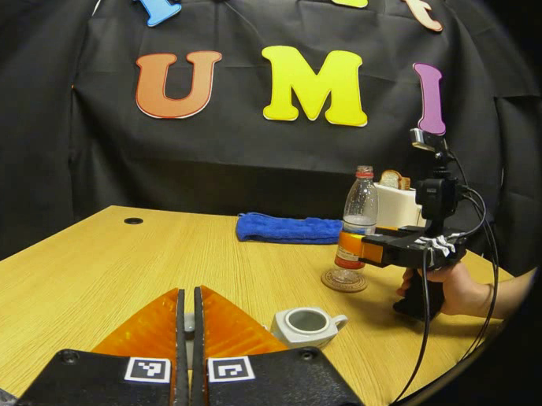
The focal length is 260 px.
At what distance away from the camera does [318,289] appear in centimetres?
40.1

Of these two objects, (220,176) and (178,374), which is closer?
(178,374)

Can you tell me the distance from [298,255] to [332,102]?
557 mm

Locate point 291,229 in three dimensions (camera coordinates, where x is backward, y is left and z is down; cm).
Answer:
(-64.7, -5.4, 7.6)

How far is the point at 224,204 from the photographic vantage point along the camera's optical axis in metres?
0.80

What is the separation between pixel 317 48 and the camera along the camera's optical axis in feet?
2.40

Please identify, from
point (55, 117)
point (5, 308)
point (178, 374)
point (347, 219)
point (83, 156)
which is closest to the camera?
point (178, 374)

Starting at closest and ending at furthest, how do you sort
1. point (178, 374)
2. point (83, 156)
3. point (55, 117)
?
point (178, 374)
point (55, 117)
point (83, 156)

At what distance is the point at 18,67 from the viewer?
37.0cm

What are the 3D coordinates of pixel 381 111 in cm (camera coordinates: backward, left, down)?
(-76.2, -40.7, -33.5)

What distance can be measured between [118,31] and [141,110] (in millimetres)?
446

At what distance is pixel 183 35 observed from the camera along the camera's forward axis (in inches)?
27.97

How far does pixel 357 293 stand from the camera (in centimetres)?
39.5

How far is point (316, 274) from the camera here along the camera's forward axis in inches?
18.21

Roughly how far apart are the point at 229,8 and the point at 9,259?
1141mm

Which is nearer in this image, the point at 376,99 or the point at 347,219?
the point at 347,219

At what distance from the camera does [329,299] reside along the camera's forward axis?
373 millimetres

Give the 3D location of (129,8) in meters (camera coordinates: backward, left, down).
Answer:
(-0.635, 0.509, -0.961)

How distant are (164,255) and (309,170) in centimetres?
52.2

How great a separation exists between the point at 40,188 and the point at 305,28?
3.818 ft

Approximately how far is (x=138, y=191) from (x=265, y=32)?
814mm

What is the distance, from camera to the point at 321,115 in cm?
76.6

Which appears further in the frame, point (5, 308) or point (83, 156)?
point (83, 156)
